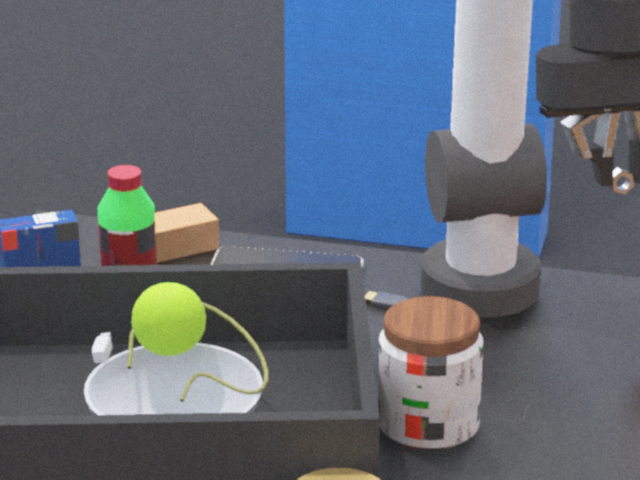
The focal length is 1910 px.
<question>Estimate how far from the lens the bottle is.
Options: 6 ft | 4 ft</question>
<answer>6 ft</answer>
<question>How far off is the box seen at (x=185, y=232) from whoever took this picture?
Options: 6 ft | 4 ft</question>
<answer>6 ft</answer>
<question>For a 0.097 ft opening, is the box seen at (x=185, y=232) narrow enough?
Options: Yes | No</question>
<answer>No</answer>
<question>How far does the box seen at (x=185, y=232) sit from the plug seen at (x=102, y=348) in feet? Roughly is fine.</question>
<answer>1 ft</answer>
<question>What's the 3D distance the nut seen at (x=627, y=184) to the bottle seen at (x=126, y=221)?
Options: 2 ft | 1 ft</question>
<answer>2 ft</answer>
